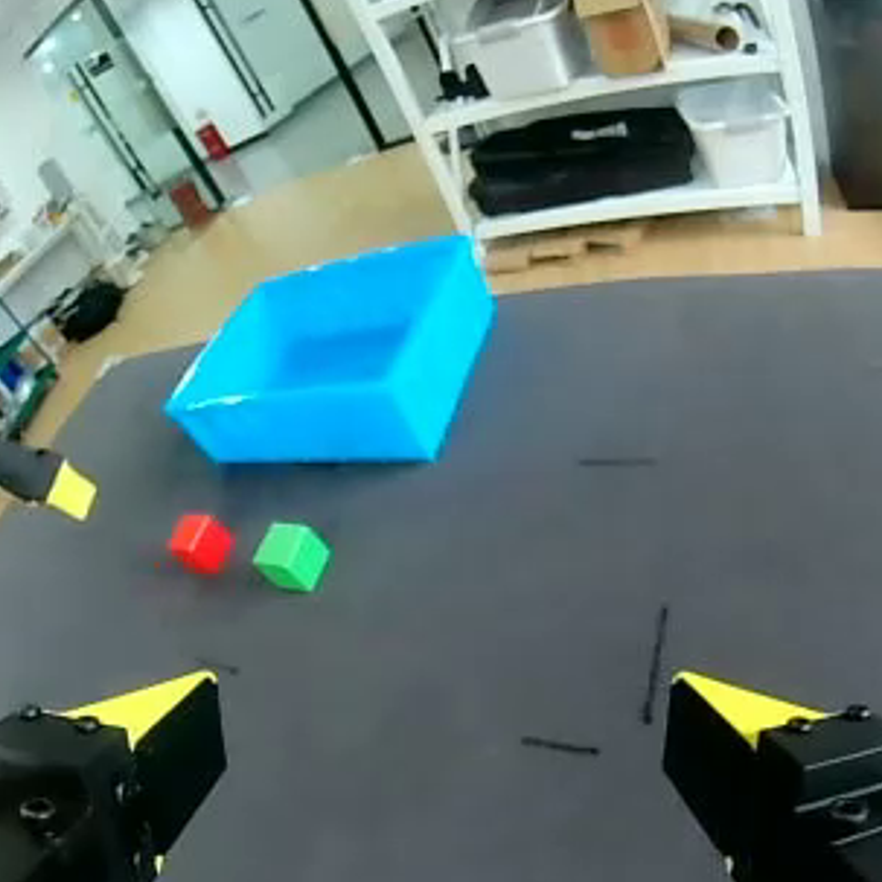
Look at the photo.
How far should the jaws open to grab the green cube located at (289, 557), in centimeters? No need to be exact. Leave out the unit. 5
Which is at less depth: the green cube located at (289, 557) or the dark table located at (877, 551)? dark table
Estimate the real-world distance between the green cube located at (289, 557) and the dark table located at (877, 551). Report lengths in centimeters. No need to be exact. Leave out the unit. 32
